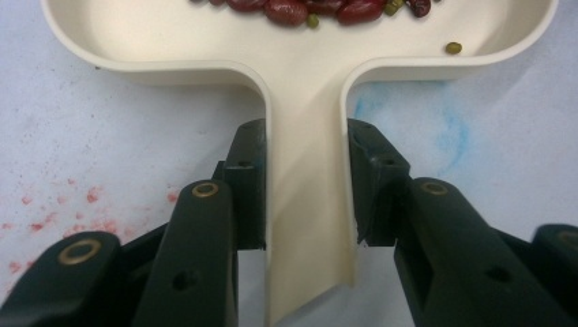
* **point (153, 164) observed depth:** 4.7in
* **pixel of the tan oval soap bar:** not in frame
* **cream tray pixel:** (137, 52)
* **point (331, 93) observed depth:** 4.1in
